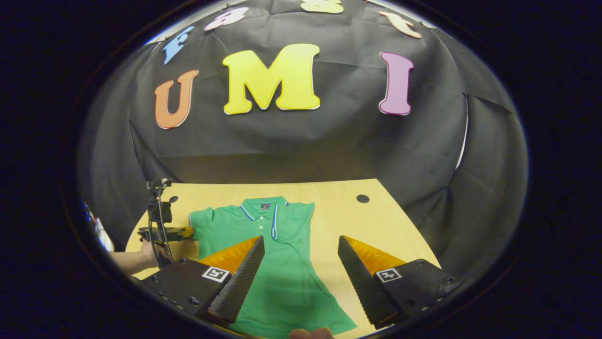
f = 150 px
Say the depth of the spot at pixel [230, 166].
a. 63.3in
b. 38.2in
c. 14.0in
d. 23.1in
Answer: d
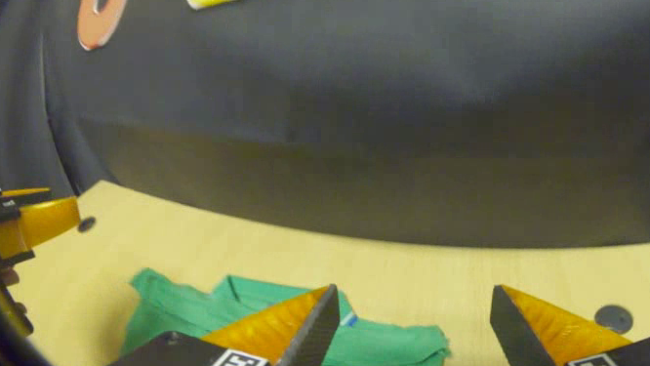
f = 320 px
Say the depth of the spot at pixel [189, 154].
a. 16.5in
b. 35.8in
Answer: a
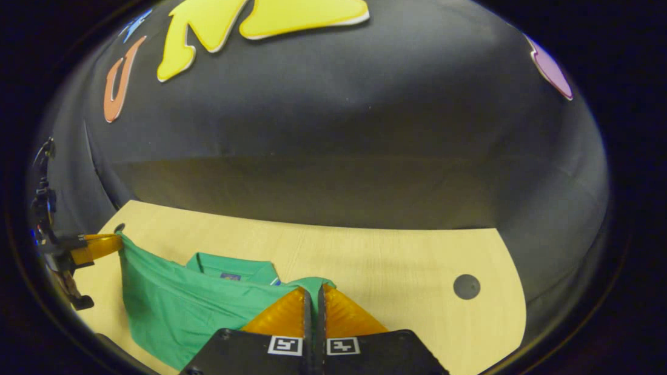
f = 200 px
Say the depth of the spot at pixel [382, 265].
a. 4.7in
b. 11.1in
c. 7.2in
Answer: b
